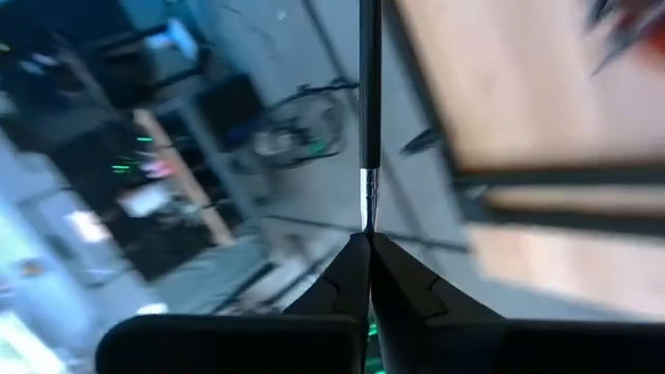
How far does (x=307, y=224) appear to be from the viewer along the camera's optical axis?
3.48 metres

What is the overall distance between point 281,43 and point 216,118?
0.80 m

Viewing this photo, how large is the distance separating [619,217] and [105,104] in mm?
3285

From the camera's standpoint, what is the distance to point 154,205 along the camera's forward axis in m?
2.78

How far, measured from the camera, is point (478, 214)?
0.44m

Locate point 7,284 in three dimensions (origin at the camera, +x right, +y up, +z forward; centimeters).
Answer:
(-261.2, -74.7, 265.8)

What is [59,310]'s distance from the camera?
9.327 ft

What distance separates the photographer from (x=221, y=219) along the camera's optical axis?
9.504ft

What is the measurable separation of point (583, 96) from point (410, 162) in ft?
4.97

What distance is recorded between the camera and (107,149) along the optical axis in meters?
2.74

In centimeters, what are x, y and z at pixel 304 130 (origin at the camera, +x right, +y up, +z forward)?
(-17.0, 33.2, 186.3)

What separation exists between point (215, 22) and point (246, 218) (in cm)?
162.4

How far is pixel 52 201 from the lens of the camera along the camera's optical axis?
9.023 feet

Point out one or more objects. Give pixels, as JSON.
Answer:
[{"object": "silver ferrule", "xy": [366, 197]}, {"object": "thin dark paintbrush", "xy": [369, 95]}]

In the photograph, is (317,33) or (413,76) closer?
(413,76)

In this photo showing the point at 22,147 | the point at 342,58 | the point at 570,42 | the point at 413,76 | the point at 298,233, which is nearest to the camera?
the point at 570,42

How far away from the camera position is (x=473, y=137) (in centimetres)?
40.5
